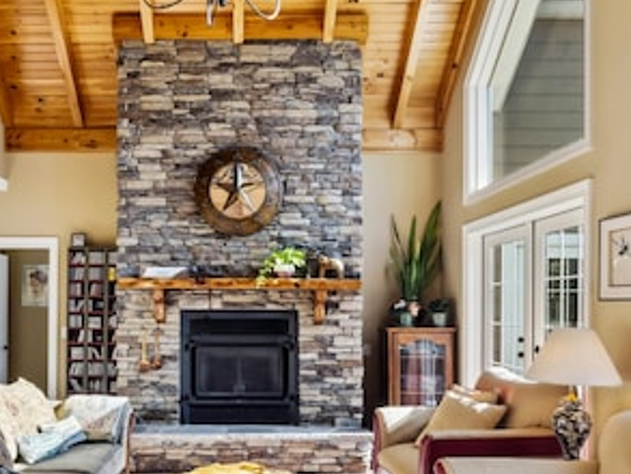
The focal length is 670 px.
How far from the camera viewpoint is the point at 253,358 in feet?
19.3

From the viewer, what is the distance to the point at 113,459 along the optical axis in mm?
3883

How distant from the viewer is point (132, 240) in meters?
5.91

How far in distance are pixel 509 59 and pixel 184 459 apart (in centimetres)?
426

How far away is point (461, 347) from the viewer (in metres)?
6.29

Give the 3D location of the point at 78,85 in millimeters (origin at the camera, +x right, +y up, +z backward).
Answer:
(-2308, 1456, -6490)

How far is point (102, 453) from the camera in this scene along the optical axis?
3810mm

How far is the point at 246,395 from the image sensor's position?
584 cm

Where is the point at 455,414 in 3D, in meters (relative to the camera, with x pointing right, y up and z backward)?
(0.83, -1.07, -4.03)

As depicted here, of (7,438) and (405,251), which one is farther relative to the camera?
(405,251)

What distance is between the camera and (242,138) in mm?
6093

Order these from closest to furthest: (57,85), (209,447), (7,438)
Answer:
(7,438)
(209,447)
(57,85)

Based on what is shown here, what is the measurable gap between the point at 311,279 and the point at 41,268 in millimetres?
3927

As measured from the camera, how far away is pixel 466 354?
6214mm

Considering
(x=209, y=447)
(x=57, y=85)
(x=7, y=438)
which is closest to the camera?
(x=7, y=438)

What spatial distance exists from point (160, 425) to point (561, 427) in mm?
3422

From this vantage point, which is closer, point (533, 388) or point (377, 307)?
point (533, 388)

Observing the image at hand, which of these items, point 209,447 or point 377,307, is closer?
point 209,447

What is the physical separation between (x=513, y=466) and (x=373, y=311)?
3.86m

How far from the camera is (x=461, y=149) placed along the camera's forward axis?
6.45 m

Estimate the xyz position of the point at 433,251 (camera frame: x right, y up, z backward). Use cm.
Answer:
(116, -17, -691)

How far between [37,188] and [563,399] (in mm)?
5382

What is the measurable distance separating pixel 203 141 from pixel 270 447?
274 cm
